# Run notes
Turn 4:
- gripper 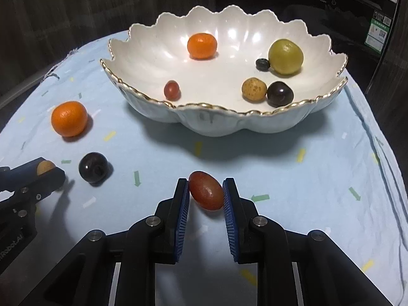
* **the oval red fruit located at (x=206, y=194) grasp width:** 1.8cm.
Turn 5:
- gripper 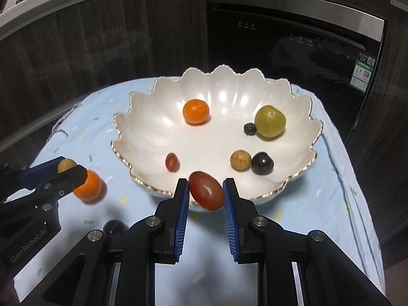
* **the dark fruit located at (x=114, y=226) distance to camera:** 18.3cm.
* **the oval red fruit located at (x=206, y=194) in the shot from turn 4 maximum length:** 2.9cm.
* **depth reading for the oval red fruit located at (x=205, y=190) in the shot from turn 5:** 10.7cm.
